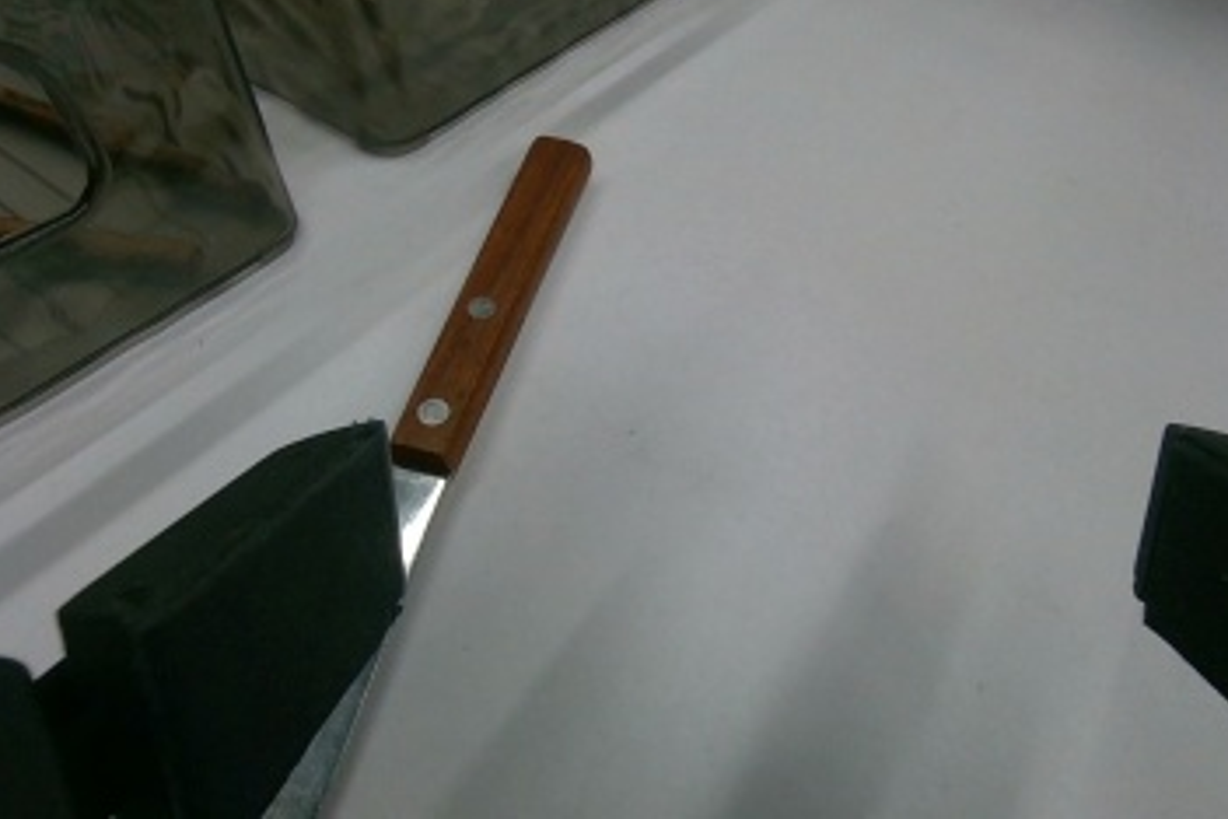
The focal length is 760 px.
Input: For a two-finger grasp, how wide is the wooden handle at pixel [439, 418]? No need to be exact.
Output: roughly 14 mm
